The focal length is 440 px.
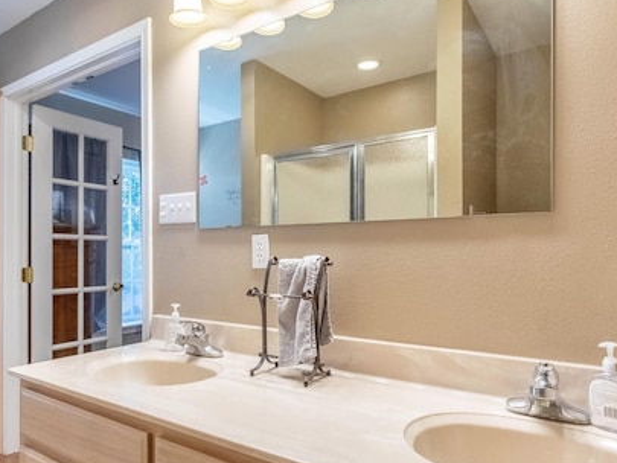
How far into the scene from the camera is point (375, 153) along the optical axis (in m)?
1.27

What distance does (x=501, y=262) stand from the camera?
1.08m

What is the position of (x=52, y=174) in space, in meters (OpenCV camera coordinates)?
(-1.56, -0.35, 2.60)

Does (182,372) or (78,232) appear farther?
(78,232)

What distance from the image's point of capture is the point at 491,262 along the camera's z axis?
1.09 meters

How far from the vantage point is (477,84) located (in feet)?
3.72

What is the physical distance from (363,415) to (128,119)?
3.53 metres

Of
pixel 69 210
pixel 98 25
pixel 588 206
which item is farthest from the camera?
pixel 69 210

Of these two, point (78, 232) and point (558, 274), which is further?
point (78, 232)

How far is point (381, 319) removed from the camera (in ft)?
4.02

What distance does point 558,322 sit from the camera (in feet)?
3.32

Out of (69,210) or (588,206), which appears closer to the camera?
(588,206)

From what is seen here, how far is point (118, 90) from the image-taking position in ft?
10.5

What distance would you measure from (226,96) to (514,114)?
3.06 ft

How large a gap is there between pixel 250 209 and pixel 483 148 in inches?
29.1

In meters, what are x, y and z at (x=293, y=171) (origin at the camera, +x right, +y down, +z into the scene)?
(-0.05, -0.19, 1.41)

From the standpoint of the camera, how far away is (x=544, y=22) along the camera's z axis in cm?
106

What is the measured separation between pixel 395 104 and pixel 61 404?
3.97 feet

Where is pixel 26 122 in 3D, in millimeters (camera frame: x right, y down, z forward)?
(-1633, -628, 2465)

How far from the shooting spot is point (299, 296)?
3.93ft

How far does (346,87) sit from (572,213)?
675 mm

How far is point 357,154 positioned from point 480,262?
0.45 m

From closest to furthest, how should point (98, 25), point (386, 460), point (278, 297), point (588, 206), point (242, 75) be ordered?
1. point (386, 460)
2. point (588, 206)
3. point (278, 297)
4. point (242, 75)
5. point (98, 25)
